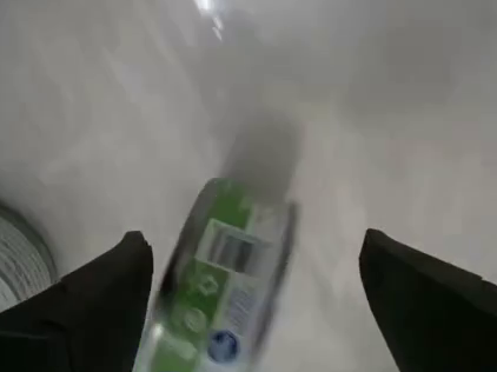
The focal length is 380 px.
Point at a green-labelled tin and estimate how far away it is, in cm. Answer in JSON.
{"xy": [217, 289], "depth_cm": 10.0}
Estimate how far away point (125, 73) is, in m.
0.155
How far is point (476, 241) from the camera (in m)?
0.163
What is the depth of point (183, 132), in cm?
16.4
